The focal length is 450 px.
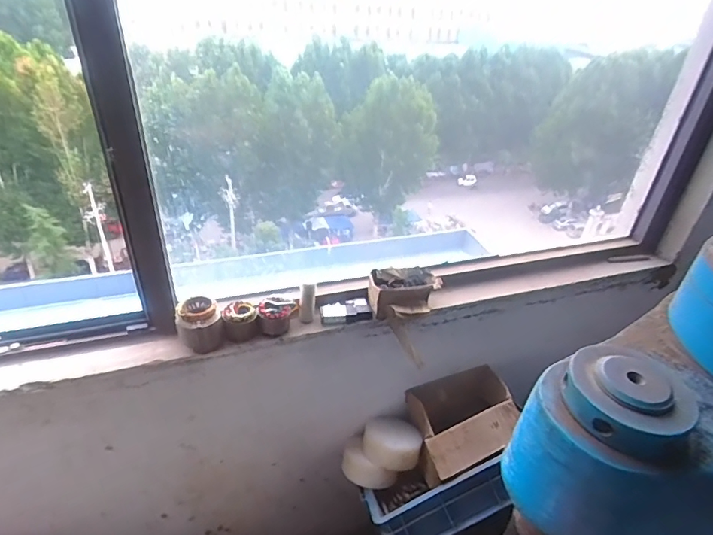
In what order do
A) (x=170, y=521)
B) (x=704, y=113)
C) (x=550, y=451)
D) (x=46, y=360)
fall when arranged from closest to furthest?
(x=550, y=451)
(x=46, y=360)
(x=170, y=521)
(x=704, y=113)

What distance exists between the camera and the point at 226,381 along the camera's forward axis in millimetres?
1014

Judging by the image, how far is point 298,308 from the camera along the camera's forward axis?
3.361 feet

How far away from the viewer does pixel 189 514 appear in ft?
3.918

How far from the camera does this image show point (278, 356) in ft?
3.279

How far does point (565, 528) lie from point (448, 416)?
89.8cm

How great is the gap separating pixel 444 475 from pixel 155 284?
0.747 metres

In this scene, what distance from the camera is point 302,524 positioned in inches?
54.50

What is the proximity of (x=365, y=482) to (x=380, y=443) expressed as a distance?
0.335ft

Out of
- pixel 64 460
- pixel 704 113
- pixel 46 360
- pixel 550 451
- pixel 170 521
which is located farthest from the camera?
pixel 704 113

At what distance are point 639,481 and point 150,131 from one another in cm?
82.8

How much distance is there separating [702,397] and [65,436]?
1058 millimetres

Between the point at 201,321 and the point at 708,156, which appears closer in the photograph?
the point at 201,321

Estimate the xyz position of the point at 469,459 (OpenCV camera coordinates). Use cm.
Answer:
(25.9, 43.9, 103.4)

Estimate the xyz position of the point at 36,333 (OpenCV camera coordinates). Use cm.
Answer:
(-64.1, 13.3, 91.0)

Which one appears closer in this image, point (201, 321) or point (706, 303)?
point (706, 303)

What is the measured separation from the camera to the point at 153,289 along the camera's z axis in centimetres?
89.7

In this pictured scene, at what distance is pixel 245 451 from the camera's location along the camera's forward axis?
1.152 meters

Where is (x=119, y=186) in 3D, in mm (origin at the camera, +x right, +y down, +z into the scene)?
(-413, -141, 790)

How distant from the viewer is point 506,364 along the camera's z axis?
1.295m

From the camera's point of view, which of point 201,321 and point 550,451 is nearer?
point 550,451

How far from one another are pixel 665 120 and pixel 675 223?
33.0 centimetres

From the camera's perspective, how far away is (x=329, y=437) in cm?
126.1
